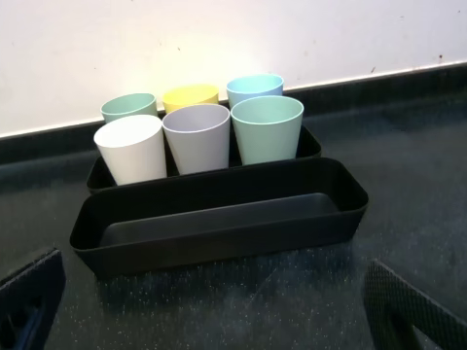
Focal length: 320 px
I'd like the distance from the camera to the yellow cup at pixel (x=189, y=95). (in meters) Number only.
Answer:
0.519
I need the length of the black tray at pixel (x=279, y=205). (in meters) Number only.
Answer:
0.309
